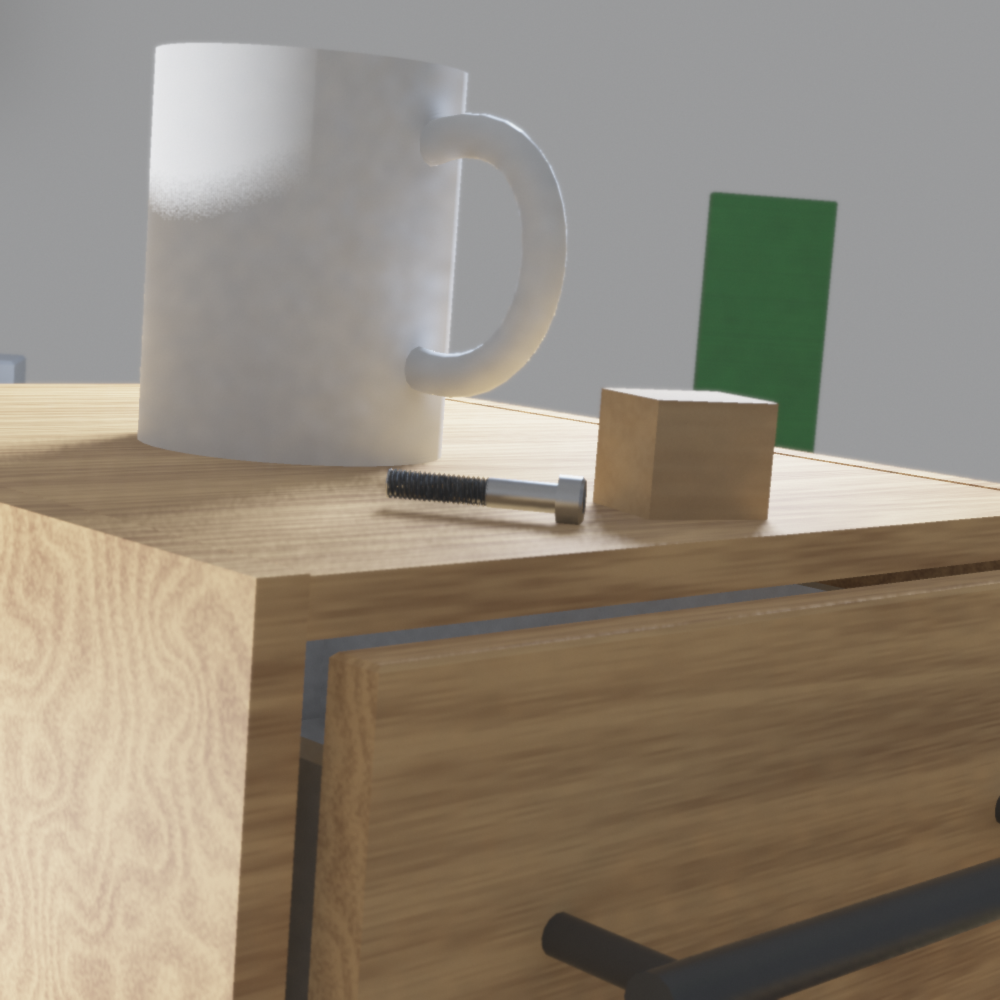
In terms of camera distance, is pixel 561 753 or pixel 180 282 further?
pixel 180 282

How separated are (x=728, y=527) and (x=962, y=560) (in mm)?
71

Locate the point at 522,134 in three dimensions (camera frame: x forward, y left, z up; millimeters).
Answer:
(416, -5, 80)

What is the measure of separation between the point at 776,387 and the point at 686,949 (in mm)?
3533

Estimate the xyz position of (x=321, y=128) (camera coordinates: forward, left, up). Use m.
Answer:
(0.415, 0.039, 0.081)

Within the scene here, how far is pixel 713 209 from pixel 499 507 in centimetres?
347.3

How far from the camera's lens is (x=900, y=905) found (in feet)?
1.107

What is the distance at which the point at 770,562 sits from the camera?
1.214ft

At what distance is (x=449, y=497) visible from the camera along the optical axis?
14.38 inches

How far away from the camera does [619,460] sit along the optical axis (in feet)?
1.273

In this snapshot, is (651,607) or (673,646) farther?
(651,607)

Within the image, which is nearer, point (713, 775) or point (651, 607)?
point (713, 775)

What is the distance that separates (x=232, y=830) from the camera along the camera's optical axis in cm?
28.9

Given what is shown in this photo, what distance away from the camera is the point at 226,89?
16.38 inches

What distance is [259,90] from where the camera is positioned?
16.29 inches

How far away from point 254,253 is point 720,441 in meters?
0.113

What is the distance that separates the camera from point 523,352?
0.418m
